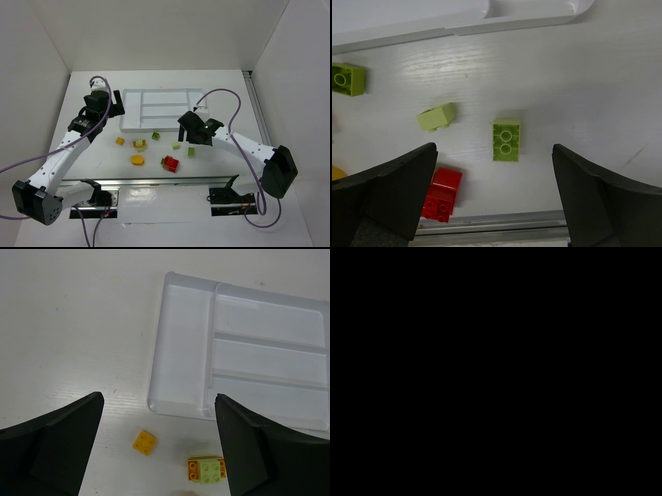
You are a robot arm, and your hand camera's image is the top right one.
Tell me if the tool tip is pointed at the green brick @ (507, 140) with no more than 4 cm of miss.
No
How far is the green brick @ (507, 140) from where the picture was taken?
22.9 cm
